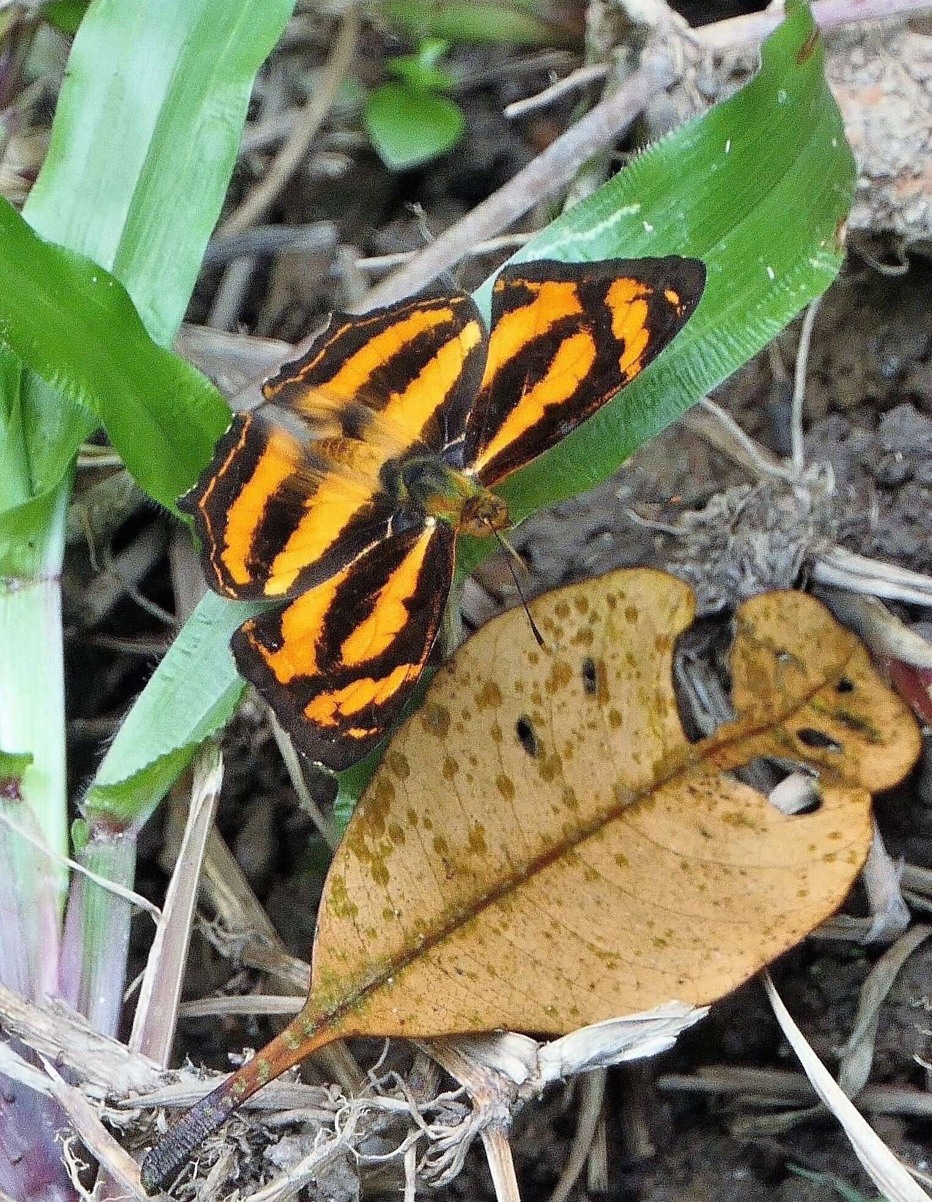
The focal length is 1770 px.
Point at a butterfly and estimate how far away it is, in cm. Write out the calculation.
Pixel: (406, 472)
Edges: (237, 664), (609, 260)
Apparent size = √((609 - 237)² + (664 - 260)²) = 549 px
Physical size ≈ 4.5 cm
Depth = focal length · physical size / apparent size = 1770 · 4.5 / 549 = 14.5 cm
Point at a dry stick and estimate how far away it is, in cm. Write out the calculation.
Pixel: (176, 919)
Edges: (147, 1056), (214, 745)
Apparent size = √((214 - 147)² + (1056 - 745)²) = 318 px
Physical size ≈ 2.5 cm
Depth = focal length · physical size / apparent size = 1770 · 2.5 / 318 = 13.9 cm
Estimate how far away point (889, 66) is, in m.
0.160
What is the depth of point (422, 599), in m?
0.143
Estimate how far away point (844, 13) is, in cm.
15.8
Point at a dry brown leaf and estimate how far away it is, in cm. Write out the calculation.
Pixel: (591, 828)
Edges: (145, 1177), (867, 666)
Apparent size = √((867 - 145)² + (1177 - 666)²) = 885 px
Physical size ≈ 6.9 cm
Depth = focal length · physical size / apparent size = 1770 · 6.9 / 885 = 13.8 cm
